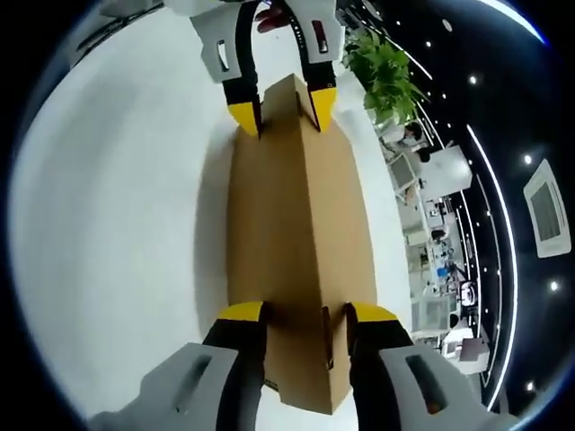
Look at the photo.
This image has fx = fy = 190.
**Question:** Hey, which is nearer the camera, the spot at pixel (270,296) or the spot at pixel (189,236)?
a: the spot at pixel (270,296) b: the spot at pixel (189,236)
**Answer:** a

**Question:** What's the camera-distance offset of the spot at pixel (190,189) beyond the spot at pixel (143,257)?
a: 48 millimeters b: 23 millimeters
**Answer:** a

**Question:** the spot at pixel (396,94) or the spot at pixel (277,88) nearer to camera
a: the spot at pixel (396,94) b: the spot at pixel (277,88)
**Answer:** b

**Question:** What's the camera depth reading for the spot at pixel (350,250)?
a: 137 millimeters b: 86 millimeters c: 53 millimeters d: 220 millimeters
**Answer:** a

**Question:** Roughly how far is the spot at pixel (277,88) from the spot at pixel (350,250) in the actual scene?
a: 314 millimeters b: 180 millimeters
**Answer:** b

